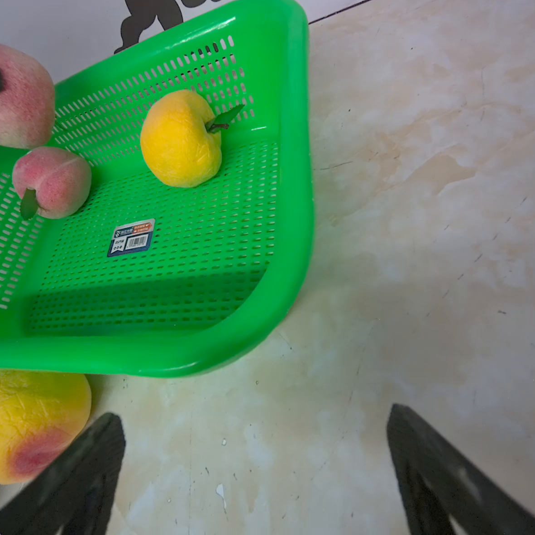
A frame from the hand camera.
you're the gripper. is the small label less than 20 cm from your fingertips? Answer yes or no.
No.
